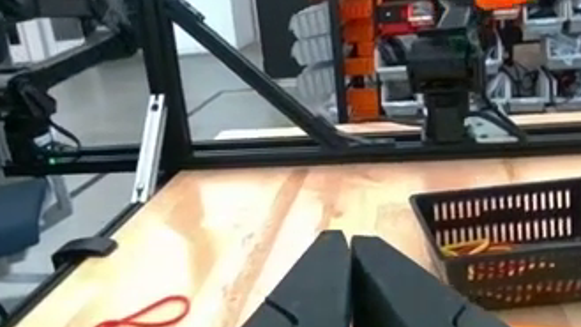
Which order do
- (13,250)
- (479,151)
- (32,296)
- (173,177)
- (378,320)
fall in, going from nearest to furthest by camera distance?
(378,320) → (32,296) → (479,151) → (173,177) → (13,250)

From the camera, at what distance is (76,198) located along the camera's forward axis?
180.5 centimetres

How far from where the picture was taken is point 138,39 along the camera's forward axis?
0.784m

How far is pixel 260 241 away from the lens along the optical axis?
0.571 m

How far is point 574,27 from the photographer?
2043 millimetres

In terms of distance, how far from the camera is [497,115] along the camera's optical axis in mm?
732

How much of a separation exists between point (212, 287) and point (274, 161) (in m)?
0.296

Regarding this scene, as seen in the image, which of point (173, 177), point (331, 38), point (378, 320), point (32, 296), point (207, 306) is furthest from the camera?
point (331, 38)

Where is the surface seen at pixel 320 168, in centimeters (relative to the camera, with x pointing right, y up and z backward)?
(3.9, -0.7, -74.7)

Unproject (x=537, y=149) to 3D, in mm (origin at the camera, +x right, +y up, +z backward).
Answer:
(298, 17, -691)

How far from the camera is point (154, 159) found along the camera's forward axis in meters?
0.737

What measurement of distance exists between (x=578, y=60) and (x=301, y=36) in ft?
4.152

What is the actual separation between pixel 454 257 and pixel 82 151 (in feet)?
2.103

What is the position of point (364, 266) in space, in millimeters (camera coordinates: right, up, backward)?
(11, -15, -86)

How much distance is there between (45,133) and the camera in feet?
2.811

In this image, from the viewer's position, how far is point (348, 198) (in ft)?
2.114

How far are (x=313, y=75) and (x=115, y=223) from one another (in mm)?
2299

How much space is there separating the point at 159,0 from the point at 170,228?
30.3cm

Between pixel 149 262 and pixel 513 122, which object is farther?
pixel 513 122

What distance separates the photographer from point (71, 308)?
1.618 feet

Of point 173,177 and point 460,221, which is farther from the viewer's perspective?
point 173,177

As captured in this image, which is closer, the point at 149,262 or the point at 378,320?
the point at 378,320

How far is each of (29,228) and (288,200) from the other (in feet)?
3.834
